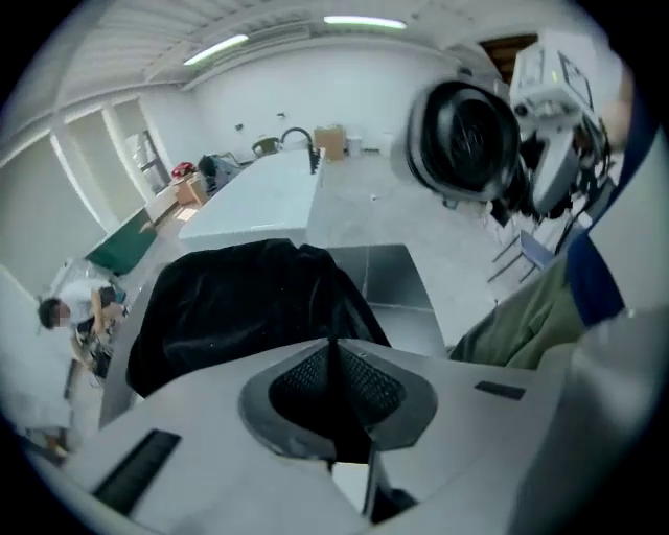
depth from camera for the point at (x=391, y=167)
Report lengths in feet. Tell me briefly.
About 9.3 ft from the camera.

Judging from the image, how far is the point at (x=360, y=148) from the point at (x=347, y=120)? Report lengths in feet. Tell me briefly.
Somewhere around 2.7 ft.

Estimate the distance from the camera to the point at (x=274, y=193). Report lengths in feet. Answer in a sentence.
It's roughly 2.7 ft from the lens.

Estimate how far from the lens the point at (x=388, y=125) is. Report lengths in feet. Tell me briefly.
Close to 10.1 ft.

What distance is the point at (x=328, y=122) from the camera at? Report lengths in feet. Answer in a sentence.
It's roughly 10.1 ft from the lens.

So is the point at (x=360, y=148) further from the camera than 4.9 ft, would you say? Write 1 for yes and 0 for no.
1

